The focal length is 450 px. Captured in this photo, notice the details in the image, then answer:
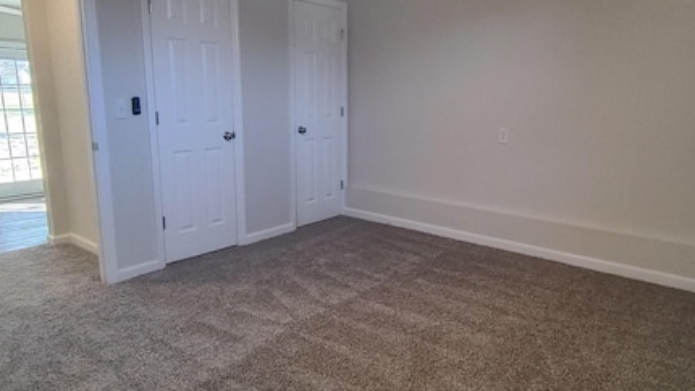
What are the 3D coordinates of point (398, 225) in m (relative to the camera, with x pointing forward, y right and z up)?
(4.61, 0.54, -0.31)

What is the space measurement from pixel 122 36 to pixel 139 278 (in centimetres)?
169

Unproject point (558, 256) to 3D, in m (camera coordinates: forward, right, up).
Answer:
(3.55, 1.76, -0.50)

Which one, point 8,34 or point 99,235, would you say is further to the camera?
point 8,34

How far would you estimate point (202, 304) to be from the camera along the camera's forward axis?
3.02 meters

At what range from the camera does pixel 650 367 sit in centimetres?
213

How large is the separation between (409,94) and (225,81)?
1.69 meters

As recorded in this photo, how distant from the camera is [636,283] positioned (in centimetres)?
309

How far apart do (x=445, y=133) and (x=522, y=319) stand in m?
2.01

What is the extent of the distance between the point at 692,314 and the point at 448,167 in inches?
88.1

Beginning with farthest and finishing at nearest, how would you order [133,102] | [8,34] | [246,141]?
[8,34] → [246,141] → [133,102]

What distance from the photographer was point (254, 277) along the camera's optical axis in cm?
342

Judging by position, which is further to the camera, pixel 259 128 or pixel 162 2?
pixel 259 128

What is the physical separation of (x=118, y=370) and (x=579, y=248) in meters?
3.19

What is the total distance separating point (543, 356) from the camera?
89.7 inches

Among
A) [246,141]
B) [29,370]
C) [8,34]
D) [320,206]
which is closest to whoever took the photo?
[29,370]

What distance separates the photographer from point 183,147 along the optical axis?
3.65 meters

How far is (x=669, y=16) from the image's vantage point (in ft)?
9.15

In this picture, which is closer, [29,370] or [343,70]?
[29,370]

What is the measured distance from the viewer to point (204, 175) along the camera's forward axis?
382 cm

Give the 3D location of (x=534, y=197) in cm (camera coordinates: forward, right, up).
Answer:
(366, 160, -2)

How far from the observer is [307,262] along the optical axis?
3.68 m

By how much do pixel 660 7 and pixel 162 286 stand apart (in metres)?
3.96
